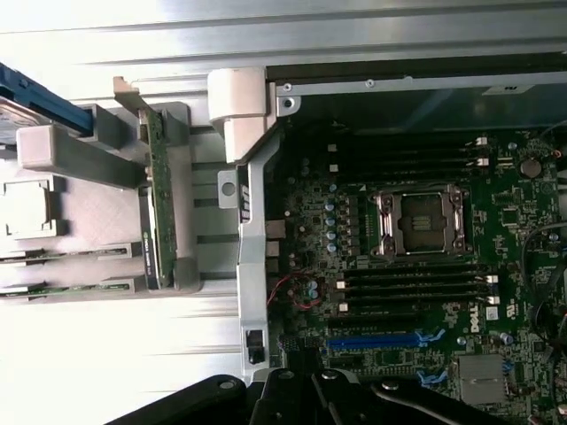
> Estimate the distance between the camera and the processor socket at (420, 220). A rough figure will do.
approximately 35 centimeters
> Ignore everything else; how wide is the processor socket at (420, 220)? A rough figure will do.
approximately 9 centimeters
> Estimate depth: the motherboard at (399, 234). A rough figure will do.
approximately 35 centimeters
